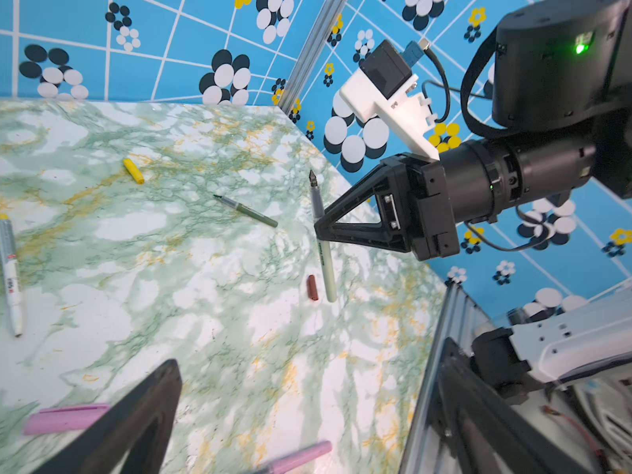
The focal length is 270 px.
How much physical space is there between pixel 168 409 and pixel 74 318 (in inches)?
10.31

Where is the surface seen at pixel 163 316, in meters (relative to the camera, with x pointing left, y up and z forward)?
(0.178, -0.085, 0.312)

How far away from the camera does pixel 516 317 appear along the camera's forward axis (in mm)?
587

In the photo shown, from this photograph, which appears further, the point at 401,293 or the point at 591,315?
the point at 401,293

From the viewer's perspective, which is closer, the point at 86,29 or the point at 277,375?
the point at 277,375

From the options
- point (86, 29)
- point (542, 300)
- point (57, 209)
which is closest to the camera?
point (57, 209)

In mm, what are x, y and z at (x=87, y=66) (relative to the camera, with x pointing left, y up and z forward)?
(384, 266, 417)

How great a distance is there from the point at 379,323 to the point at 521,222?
431 millimetres

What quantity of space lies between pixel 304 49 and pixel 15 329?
2.683ft

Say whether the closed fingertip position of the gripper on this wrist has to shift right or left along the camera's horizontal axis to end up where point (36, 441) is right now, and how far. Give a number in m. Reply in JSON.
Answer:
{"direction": "left", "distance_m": 0.217}

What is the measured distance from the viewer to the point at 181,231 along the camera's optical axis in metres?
0.39

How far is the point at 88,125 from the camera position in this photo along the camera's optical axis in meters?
0.40

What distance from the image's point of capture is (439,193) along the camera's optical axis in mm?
178

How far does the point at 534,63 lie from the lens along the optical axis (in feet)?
0.50

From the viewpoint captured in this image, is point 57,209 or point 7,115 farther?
point 7,115

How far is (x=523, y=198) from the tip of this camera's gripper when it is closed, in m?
0.20

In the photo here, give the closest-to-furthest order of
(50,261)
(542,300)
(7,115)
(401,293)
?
(50,261)
(7,115)
(401,293)
(542,300)

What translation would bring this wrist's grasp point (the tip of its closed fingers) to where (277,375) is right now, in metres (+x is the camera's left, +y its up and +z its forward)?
(0.046, -0.118, 0.251)

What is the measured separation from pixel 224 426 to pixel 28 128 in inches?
17.35

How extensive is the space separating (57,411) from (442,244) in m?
0.33

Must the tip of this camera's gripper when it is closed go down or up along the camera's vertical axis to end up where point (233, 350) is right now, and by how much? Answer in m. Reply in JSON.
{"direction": "down", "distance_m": 0.085}

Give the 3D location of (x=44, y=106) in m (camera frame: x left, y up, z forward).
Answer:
(0.404, 0.181, 0.373)

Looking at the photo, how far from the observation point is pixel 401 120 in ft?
0.63

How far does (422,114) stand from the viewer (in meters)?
0.20

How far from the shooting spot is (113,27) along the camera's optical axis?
15.95 inches

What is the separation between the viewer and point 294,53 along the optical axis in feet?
2.42

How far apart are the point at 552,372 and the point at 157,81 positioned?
80.1 centimetres
